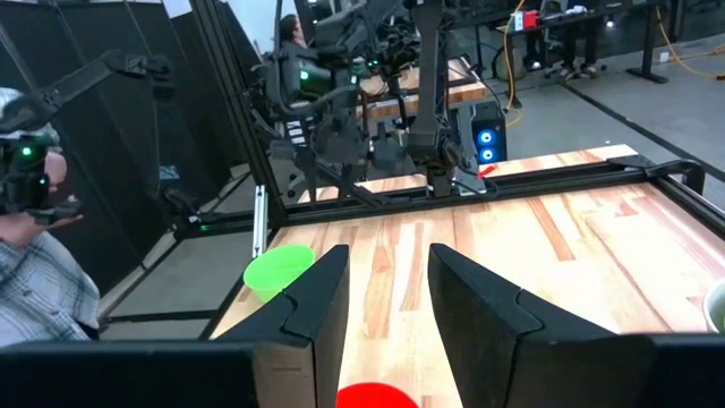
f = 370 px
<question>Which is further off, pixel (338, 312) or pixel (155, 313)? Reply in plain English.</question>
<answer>Pixel (155, 313) is the more distant one.</answer>
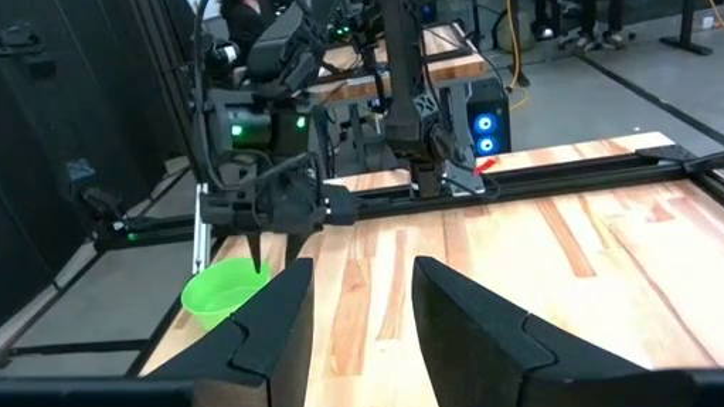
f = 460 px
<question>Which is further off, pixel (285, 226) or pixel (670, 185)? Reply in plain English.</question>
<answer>Pixel (670, 185) is the more distant one.</answer>
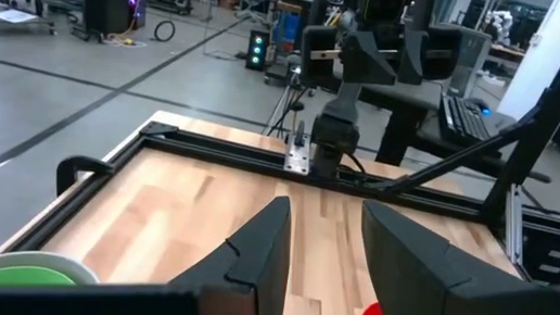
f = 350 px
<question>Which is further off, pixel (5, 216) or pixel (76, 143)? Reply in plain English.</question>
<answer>Pixel (76, 143) is the more distant one.</answer>
